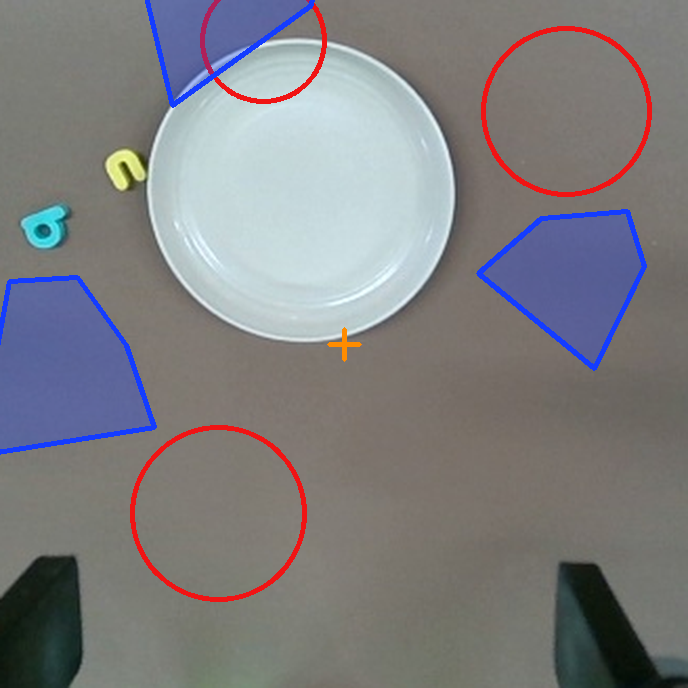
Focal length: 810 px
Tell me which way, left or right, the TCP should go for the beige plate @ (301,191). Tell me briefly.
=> Going by the photo, left.
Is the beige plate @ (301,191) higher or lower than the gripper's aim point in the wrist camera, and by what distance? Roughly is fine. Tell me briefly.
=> Move 3 inches up.
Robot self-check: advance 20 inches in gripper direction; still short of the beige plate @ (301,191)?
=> No
